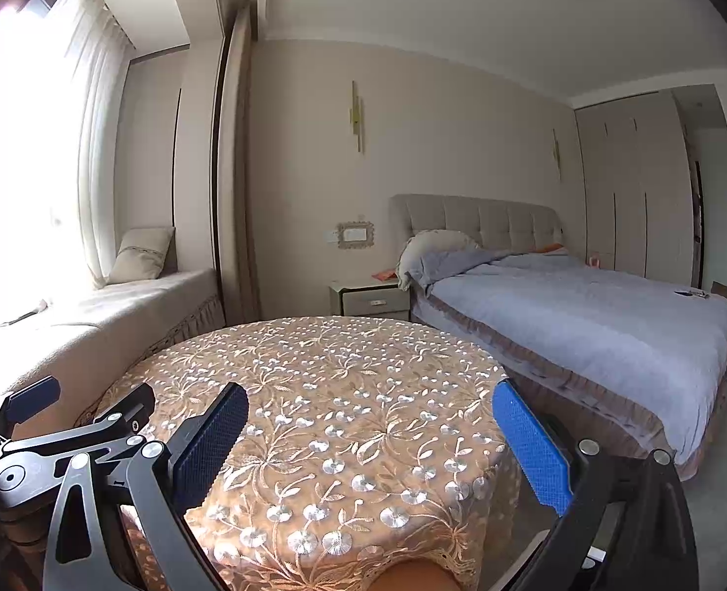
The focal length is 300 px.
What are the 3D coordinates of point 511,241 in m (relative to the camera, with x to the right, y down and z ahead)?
(1.306, -0.485, 2.431)

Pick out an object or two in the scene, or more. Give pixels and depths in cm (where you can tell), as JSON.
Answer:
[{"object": "nightstand", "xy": [370, 299], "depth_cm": 189.5}, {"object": "grey-blue cover", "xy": [591, 314], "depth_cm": 86.4}, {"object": "wardrobe", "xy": [636, 190]}]

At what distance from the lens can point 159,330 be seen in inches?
29.03

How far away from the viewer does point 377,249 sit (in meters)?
2.27

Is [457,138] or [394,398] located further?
[457,138]

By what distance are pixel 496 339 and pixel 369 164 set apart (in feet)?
5.21

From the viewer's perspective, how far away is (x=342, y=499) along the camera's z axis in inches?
9.34

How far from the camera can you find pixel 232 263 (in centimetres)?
157.0

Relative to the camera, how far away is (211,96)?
136.8 cm

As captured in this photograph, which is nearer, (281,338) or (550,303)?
(281,338)

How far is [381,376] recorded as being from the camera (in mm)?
500

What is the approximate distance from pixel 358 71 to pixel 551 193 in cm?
226.2

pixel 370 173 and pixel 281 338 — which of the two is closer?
pixel 281 338

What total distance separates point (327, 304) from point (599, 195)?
3.31 meters

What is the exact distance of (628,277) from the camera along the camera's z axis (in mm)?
1551

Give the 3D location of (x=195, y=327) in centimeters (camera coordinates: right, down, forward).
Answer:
(-68.4, 12.9, 109.4)

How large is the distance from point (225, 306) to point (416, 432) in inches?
60.10

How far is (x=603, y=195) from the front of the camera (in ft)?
8.39
